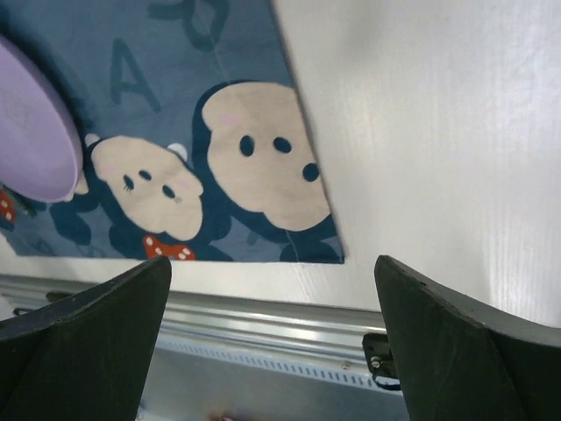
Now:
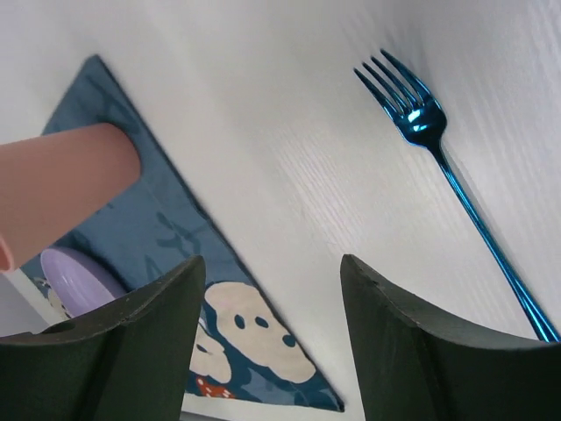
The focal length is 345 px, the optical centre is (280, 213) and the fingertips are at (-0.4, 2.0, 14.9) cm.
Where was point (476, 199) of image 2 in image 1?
out of view
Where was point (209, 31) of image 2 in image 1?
out of view
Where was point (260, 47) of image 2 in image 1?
out of view
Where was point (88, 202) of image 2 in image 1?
out of view
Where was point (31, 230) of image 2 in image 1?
out of view
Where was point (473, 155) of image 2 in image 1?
out of view
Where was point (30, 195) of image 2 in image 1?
out of view
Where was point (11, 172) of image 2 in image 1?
out of view
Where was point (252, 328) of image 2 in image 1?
[262, 155]
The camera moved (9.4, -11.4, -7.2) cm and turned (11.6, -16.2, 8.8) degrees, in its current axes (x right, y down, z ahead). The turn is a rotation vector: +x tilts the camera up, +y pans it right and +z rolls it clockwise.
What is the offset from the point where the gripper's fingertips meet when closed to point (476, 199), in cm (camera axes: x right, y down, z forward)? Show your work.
Same point in image 1: out of view, so can't triangulate
Estimated depth: about 18.8 cm
Right of the camera = (x - centre x) * depth / focal length = (476 - 280) * 18.8 / 345 = 10.7 cm
Down from the camera = (y - centre y) * depth / focal length = (199 - 213) * 18.8 / 345 = -0.8 cm
Offset = (right, down, depth) - fingertips = (10.7, -0.8, 18.8) - (-0.4, 2.0, 14.9) = (11.1, -2.8, 3.9) cm
Between the fingers? no
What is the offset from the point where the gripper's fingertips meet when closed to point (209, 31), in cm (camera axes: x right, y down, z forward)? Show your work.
Same point in image 1: out of view, so can't triangulate
Estimated depth: about 21.5 cm
Right of the camera: about -4.4 cm
Down from the camera: about -11.5 cm
Offset = (right, down, depth) - fingertips = (-4.4, -11.5, 21.5) - (-0.4, 2.0, 14.9) = (-4.0, -13.5, 6.6) cm
Between the fingers? no
